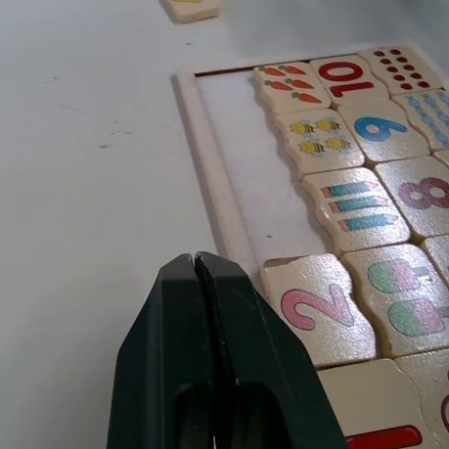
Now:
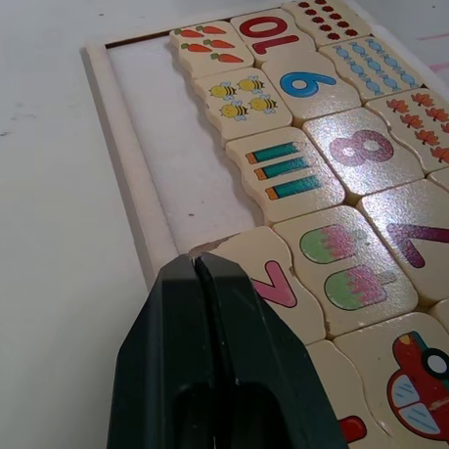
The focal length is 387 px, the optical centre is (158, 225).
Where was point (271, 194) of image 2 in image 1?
[343, 226]
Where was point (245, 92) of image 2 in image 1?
[322, 131]
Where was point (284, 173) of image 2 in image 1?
[355, 209]
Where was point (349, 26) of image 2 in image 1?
[422, 78]
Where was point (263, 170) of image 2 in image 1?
[337, 204]
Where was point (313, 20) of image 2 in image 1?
[388, 69]
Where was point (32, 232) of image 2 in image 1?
[129, 235]
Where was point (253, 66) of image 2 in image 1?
[330, 107]
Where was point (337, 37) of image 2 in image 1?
[410, 88]
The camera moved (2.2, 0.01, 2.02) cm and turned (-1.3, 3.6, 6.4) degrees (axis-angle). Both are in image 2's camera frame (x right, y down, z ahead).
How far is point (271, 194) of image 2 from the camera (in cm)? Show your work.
In image 1: (343, 226)
Lens distortion: small
Without the rotation = (343, 226) rotated by (1.3, -3.6, -6.4) degrees = (313, 199)
Shift in x = 313 - 271 = 42 px
Pixels from centre = 313 - 158 = 155 px
Depth = (focal length * move right - pixels from centre * move ahead) / shift = (387 * 2.2 - 155 * 2.02) / 42 = (851.4 - 313.1) / 42 = 538.3 / 42 = 12.8 cm
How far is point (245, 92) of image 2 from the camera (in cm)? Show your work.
In image 1: (322, 131)
Lens distortion: small
Without the rotation = (322, 131) rotated by (1.3, -3.6, -6.4) degrees = (283, 108)
Shift in x = 283 - 245 = 38 px
Pixels from centre = 283 - 158 = 125 px
Depth = (focal length * move right - pixels from centre * move ahead) / shift = (387 * 2.2 - 125 * 2.02) / 38 = (851.4 - 252.5) / 38 = 598.9 / 38 = 15.8 cm
